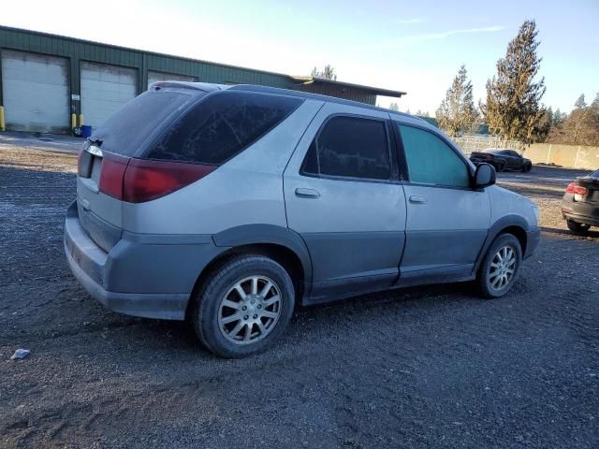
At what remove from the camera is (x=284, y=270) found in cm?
338

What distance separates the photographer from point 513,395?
10.3 ft

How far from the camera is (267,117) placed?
11.0 ft

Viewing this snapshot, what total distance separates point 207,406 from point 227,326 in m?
0.64

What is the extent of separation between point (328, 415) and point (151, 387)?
3.60 ft

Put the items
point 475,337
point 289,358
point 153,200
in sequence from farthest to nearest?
point 475,337 → point 289,358 → point 153,200

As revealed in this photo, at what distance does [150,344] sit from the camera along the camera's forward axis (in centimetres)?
341

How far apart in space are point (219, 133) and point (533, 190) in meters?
17.7

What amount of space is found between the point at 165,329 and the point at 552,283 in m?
4.76

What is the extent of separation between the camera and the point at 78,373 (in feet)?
9.67

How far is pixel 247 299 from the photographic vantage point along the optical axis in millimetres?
3271

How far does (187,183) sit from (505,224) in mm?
3508

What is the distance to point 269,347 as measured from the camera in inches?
138

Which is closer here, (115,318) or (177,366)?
(177,366)

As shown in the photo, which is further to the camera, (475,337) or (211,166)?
(475,337)

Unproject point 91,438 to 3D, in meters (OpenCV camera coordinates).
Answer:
(-1.06, 1.09, 2.38)

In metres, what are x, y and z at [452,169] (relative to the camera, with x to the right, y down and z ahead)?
(1.47, -0.53, 4.48)

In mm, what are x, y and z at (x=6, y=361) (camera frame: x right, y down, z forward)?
(-1888, 882, 3006)

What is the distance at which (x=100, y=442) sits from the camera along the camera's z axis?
2361 mm

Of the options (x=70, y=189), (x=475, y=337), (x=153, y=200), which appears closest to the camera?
(x=153, y=200)

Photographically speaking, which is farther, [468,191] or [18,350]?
[468,191]

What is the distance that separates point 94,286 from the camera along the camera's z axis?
3.05 metres

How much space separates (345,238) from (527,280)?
11.3ft
